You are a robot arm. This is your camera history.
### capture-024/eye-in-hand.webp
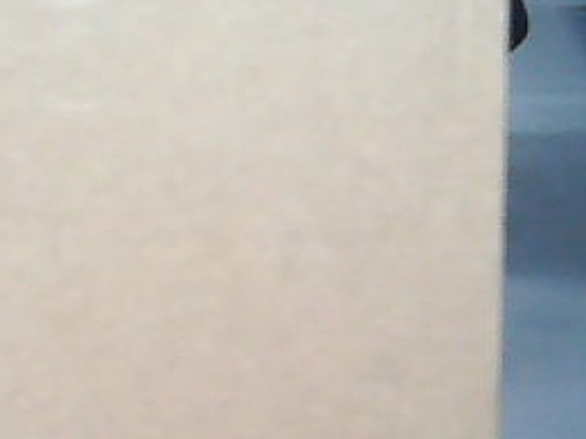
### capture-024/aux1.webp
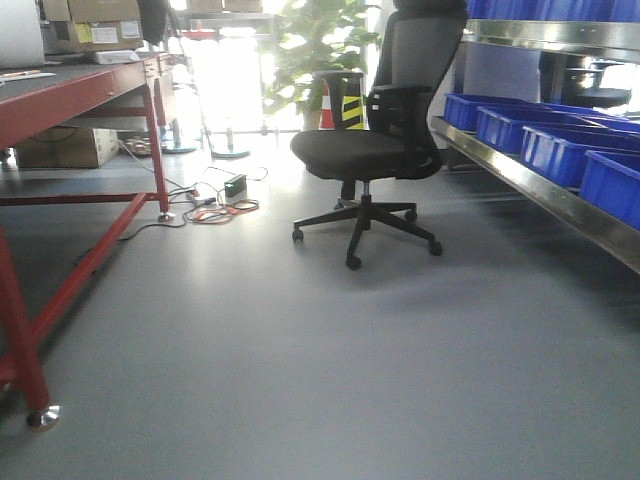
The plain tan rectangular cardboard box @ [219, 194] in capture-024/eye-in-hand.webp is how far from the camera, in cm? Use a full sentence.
The range from the camera to the plain tan rectangular cardboard box @ [219, 194] in capture-024/eye-in-hand.webp is 8.6 centimetres.
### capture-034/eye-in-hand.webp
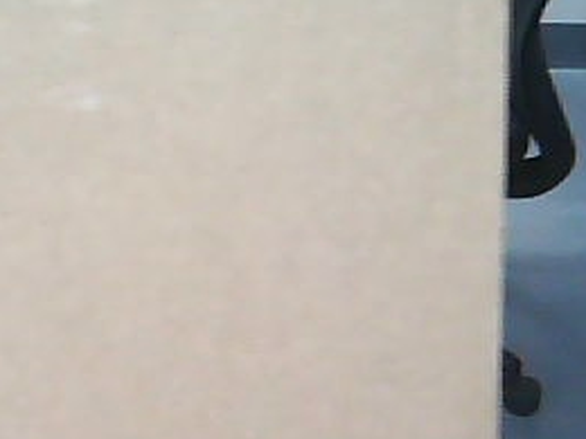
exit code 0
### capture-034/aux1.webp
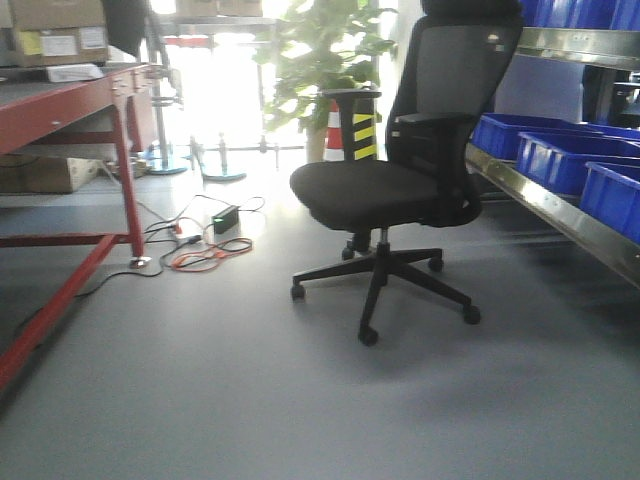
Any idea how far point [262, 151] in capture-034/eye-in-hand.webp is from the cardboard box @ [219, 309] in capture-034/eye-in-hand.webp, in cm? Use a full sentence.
The vector from point [262, 151] in capture-034/eye-in-hand.webp to the cardboard box @ [219, 309] in capture-034/eye-in-hand.webp has a length of 1.3 centimetres.
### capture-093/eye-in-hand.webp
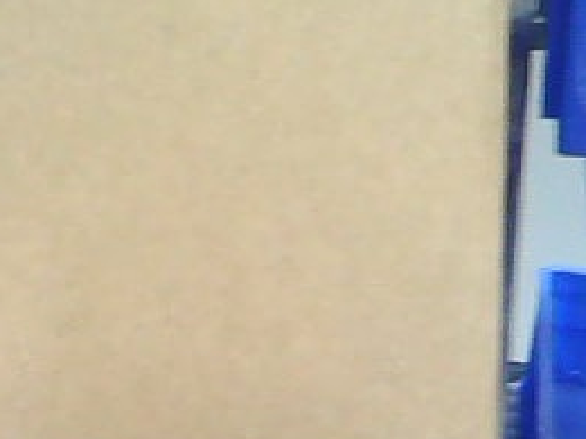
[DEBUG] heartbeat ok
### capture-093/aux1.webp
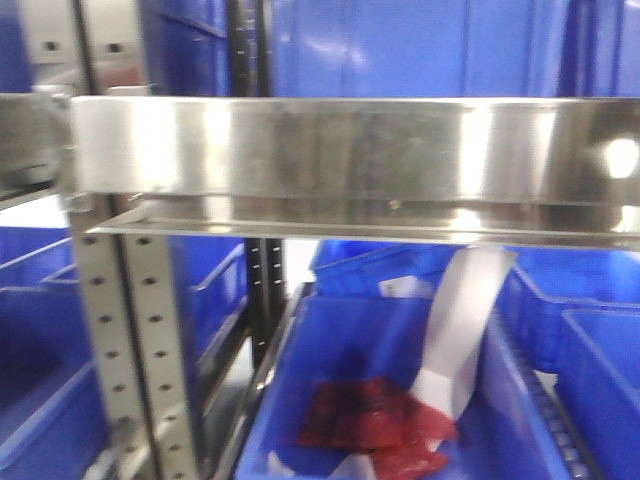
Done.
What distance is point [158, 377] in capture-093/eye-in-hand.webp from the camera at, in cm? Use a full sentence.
Point [158, 377] in capture-093/eye-in-hand.webp appears at a camera distance of 9.5 centimetres.
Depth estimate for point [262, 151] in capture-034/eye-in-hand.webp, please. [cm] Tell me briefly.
The depth at point [262, 151] in capture-034/eye-in-hand.webp is 8.6 centimetres.
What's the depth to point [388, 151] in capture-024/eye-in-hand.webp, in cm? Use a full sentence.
Point [388, 151] in capture-024/eye-in-hand.webp lies at roughly 8.8 centimetres from the camera.
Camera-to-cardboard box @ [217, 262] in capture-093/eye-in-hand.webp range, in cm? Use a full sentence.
The cardboard box @ [217, 262] in capture-093/eye-in-hand.webp sits 9.7 centimetres from the camera.
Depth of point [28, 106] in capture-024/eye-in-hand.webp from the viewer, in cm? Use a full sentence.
Measured from the camera, point [28, 106] in capture-024/eye-in-hand.webp is 8.7 centimetres away.
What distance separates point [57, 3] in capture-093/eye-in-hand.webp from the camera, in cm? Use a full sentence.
Seen from the camera, point [57, 3] in capture-093/eye-in-hand.webp lies at a depth of 10.1 centimetres.
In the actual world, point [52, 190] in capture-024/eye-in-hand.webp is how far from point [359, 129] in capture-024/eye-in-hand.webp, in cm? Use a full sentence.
The estimated distance from point [359, 129] in capture-024/eye-in-hand.webp to point [52, 190] in capture-024/eye-in-hand.webp is 2.4 centimetres.
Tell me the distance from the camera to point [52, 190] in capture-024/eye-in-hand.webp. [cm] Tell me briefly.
The depth of point [52, 190] in capture-024/eye-in-hand.webp is 8.6 centimetres.
